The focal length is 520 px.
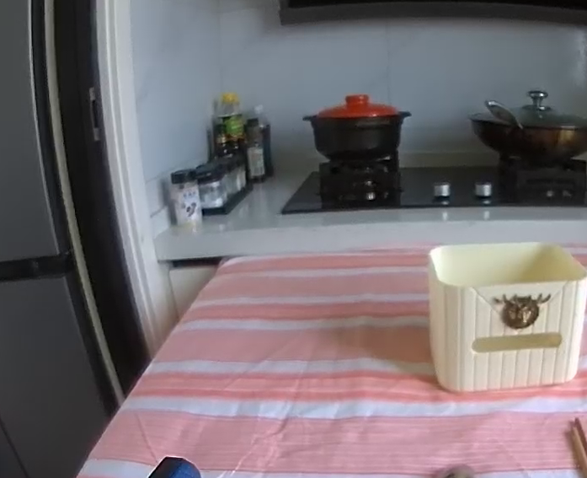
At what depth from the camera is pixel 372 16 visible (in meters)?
1.310

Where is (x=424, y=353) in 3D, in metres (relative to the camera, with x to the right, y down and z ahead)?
(0.155, 0.137, 0.598)

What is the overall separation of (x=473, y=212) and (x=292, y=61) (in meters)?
0.755

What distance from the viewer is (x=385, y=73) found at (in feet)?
4.623

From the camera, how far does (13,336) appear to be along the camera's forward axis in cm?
111.2

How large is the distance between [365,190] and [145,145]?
0.494 metres

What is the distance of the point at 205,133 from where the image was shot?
135.3 cm

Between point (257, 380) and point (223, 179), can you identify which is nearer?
point (257, 380)

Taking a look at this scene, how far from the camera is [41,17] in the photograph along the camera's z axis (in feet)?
2.859

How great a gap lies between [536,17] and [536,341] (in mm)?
1096

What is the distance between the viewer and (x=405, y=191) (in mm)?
1149

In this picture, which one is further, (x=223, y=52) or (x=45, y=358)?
(x=223, y=52)

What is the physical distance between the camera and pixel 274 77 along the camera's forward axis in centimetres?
146.4

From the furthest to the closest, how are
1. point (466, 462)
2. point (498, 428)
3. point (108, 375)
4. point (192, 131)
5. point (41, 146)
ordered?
point (192, 131) → point (108, 375) → point (41, 146) → point (498, 428) → point (466, 462)

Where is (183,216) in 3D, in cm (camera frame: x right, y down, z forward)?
(-23.0, -5.0, 106.7)

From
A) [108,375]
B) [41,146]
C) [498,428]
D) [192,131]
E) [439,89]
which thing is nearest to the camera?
[498,428]

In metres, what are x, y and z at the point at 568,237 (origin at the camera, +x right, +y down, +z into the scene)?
(0.507, -0.014, 0.875)

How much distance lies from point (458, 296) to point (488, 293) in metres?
0.030

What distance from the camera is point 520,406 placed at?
470 millimetres

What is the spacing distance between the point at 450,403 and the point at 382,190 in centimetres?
72.5

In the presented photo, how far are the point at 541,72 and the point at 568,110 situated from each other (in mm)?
138

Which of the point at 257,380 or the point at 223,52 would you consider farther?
the point at 223,52

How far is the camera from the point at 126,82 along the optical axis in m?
0.915
